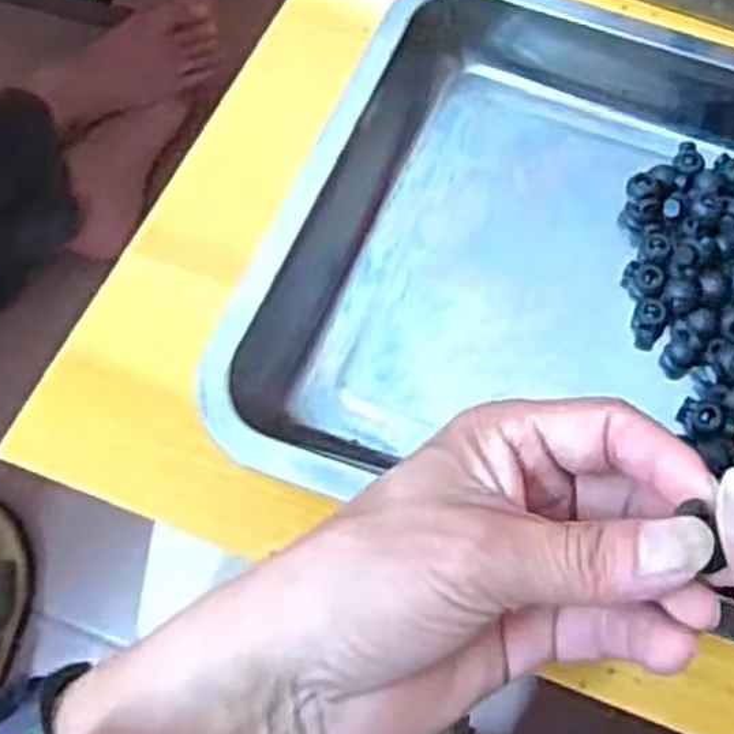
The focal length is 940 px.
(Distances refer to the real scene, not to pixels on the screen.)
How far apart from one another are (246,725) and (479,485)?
8.6cm

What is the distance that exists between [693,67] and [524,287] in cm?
13.9

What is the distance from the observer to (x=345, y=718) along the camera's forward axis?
0.951 ft

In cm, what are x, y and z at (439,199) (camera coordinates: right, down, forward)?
(3.5, -8.0, 44.2)

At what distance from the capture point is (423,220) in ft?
1.44

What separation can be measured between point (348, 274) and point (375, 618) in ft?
0.64

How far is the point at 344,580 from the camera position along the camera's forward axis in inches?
10.69

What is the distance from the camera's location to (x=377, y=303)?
0.43 meters

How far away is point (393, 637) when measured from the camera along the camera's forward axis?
266mm

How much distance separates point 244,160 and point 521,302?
0.506ft

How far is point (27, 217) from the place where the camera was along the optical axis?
3.088 ft

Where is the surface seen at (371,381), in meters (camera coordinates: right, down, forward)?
(0.005, 0.003, 0.416)

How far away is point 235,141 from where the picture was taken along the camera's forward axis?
472 mm

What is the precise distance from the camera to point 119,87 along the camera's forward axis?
3.105 feet

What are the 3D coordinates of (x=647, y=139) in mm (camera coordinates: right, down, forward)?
(137, -111, 439)

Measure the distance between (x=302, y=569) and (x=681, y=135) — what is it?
0.28 meters

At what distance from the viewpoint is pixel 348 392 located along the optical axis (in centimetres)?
41.7
